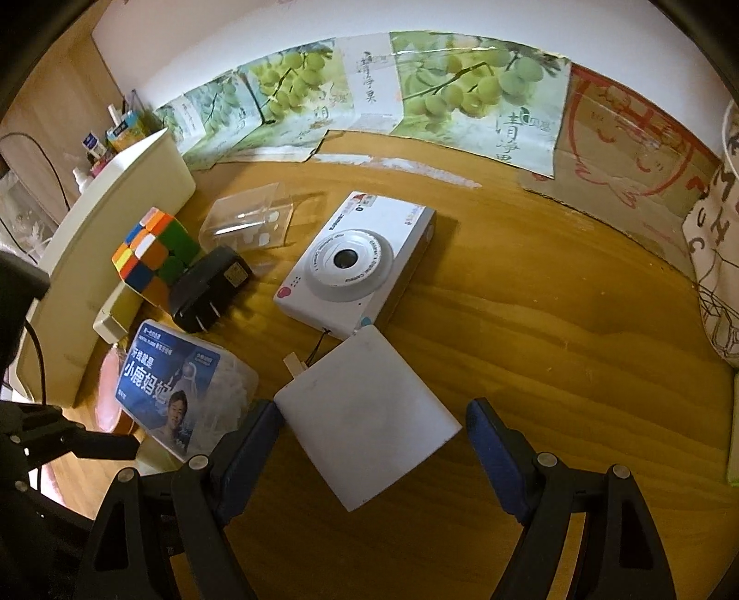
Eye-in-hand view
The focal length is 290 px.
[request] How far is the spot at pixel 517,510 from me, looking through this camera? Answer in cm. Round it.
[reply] Maybe 6 cm.
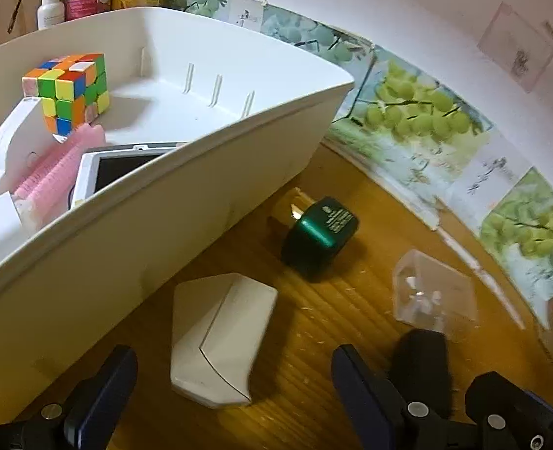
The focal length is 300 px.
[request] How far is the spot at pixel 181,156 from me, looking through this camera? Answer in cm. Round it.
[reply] Maybe 8 cm.
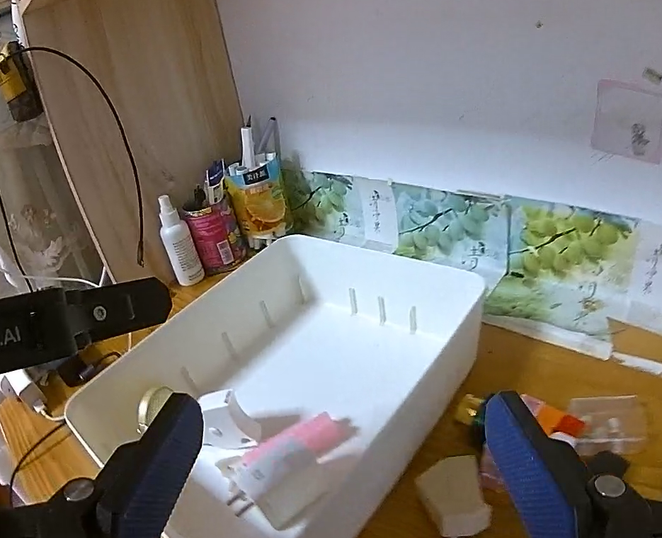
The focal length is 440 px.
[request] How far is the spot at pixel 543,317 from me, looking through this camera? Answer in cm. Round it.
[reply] Maybe 41 cm.
